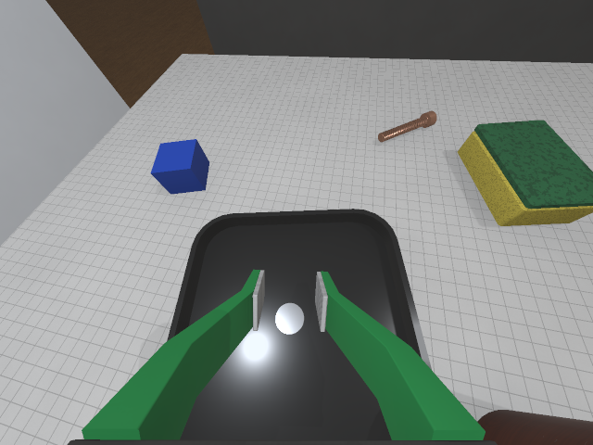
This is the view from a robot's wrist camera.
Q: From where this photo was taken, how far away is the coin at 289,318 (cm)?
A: ~14.8 centimeters
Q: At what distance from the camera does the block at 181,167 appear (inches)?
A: ~7.6 inches
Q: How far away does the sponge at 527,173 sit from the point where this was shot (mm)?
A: ~161 millimeters
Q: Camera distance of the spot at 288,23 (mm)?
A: ~410 millimeters
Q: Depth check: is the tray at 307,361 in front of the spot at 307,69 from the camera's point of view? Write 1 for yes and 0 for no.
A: 1
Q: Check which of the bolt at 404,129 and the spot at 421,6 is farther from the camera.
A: the spot at 421,6
